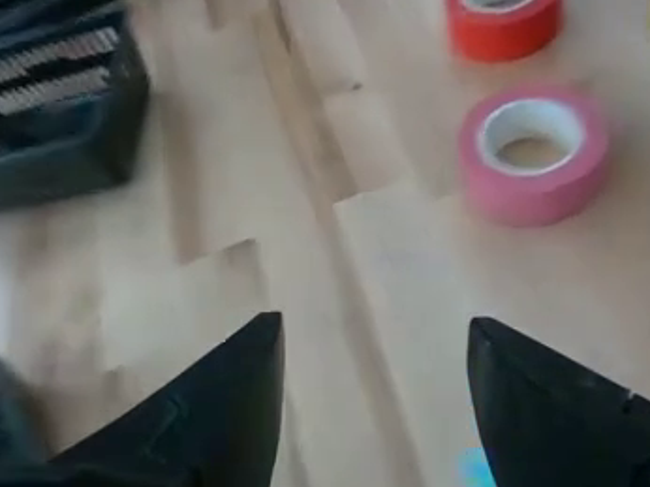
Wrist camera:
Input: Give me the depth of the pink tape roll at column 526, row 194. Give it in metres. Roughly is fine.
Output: The pink tape roll at column 526, row 194 sits about 0.25 m away.
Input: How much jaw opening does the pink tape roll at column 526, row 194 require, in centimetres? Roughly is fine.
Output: I'd estimate 6 cm.
